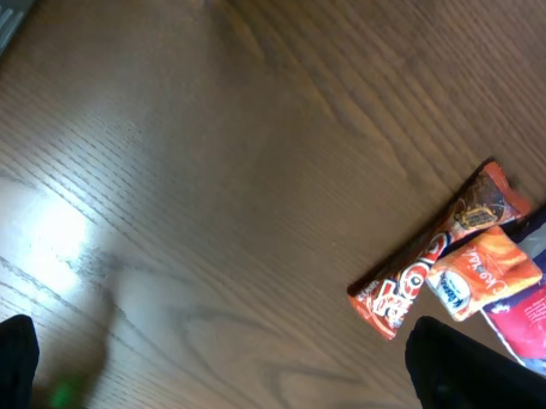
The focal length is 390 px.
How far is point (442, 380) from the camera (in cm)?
8.0
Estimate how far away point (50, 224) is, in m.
0.311
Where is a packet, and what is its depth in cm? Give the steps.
Location: (485, 206)
Edge pixels: (364, 318), (508, 184)
Size in pixels = √((508 - 364)² + (318 - 184)²) = 197 px
Actual size ≈ 17.0 cm
Distance = focal length × actual size / size in pixels = 390 × 17.0 / 197 = 33.7 cm
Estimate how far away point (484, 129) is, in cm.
33.2
